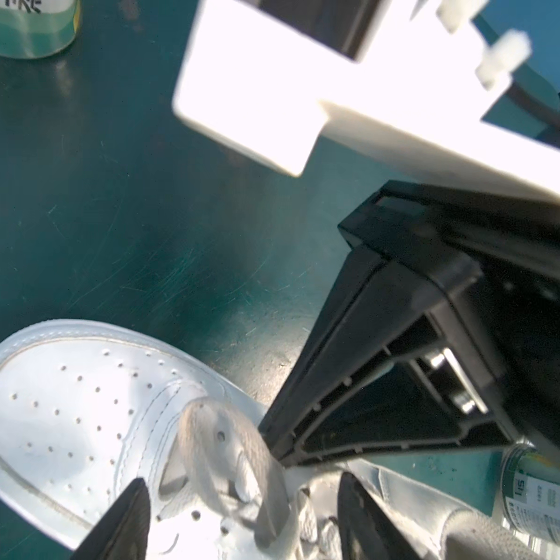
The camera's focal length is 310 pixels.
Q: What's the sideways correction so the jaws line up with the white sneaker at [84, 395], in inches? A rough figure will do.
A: It comes to 2 inches left.
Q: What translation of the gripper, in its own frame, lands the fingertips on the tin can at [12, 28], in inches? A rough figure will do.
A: Move the gripper 4 inches left, 5 inches up and 5 inches forward.
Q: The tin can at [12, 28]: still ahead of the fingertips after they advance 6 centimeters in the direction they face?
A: Yes
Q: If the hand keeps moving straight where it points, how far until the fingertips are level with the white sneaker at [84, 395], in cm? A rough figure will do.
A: Estimated 3 centimeters.
